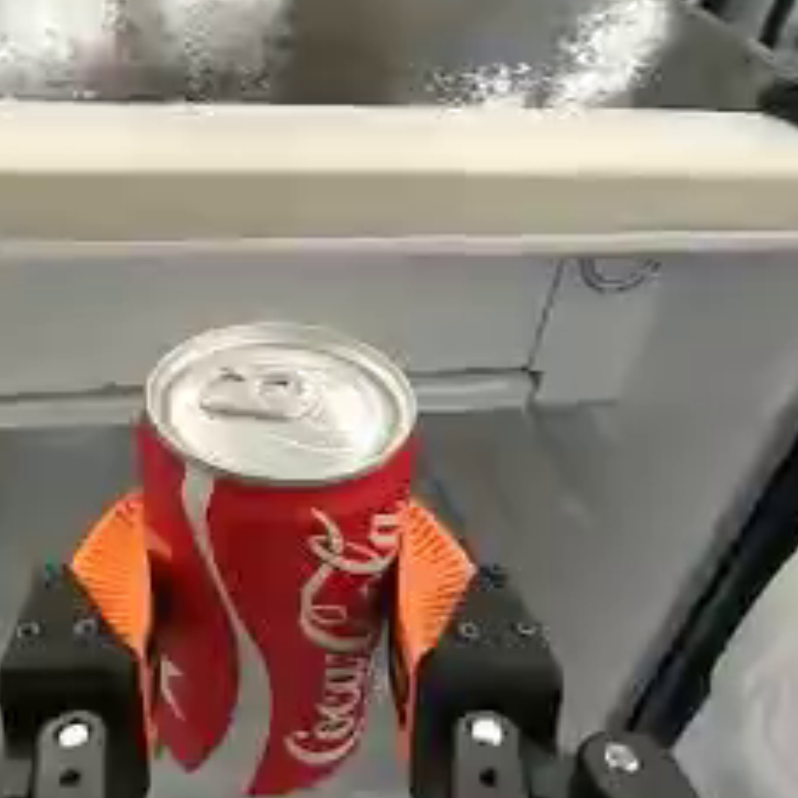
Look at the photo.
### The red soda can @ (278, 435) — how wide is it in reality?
About 5.0cm.

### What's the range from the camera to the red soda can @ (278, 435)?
Looks like 16.5cm.

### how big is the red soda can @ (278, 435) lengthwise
It's 10.9cm long.

